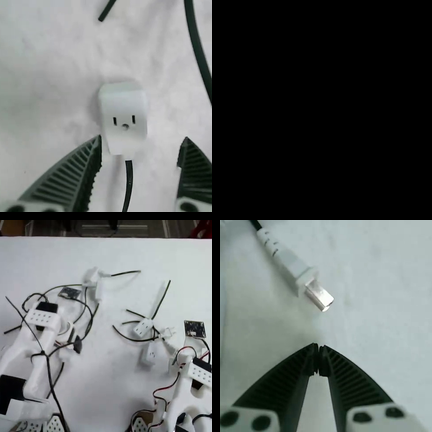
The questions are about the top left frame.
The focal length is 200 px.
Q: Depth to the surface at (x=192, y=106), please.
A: 142 millimeters
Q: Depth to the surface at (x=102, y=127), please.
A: 154 millimeters
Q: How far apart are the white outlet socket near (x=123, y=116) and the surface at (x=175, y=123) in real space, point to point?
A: 46 millimeters
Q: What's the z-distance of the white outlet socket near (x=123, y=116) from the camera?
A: 130 millimeters
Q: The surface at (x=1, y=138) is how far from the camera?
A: 163 millimeters
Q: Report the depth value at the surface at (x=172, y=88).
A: 137 millimeters
